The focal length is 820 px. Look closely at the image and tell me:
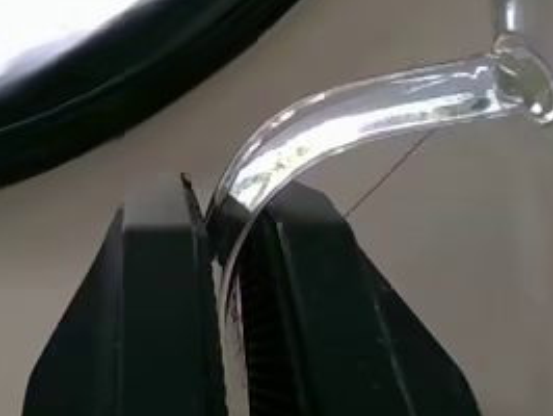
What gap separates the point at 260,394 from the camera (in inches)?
3.06

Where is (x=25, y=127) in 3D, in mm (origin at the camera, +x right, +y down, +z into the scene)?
(-94, -30, 299)

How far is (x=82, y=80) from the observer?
0.309 m

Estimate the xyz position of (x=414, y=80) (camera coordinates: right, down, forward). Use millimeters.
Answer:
(15, -14, 92)

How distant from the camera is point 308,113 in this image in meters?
0.091

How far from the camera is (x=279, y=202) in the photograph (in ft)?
0.276

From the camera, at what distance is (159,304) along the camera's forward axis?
69mm

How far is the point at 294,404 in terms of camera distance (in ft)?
0.218

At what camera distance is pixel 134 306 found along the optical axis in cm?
6.9

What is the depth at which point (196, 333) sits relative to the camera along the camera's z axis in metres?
0.067

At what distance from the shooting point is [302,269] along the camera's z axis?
7.5 centimetres

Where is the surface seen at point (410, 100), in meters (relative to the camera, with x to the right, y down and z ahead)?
(0.014, -0.012, 0.092)
